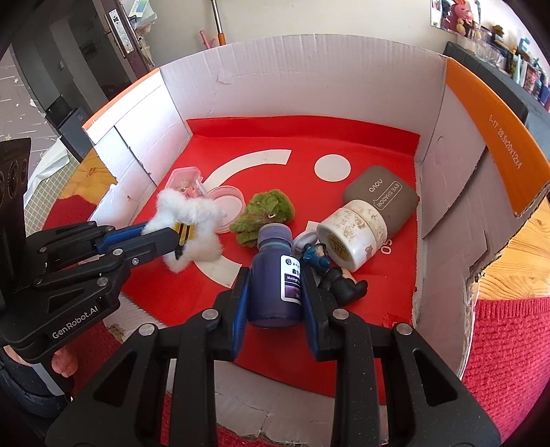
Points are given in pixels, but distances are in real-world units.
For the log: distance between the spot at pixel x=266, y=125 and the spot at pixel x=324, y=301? approx 0.177 metres
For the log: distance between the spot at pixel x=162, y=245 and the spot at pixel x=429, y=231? approx 0.192 metres
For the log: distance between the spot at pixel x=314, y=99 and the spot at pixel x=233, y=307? approx 0.173 metres
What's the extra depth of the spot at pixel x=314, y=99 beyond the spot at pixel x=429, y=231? About 0.042 metres further away.
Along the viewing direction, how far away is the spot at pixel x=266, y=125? 0.203 metres from the camera.
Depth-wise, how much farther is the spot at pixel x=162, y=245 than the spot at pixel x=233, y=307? Just about 0.053 metres.
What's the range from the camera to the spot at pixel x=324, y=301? It's roughly 0.089 metres from the lens.
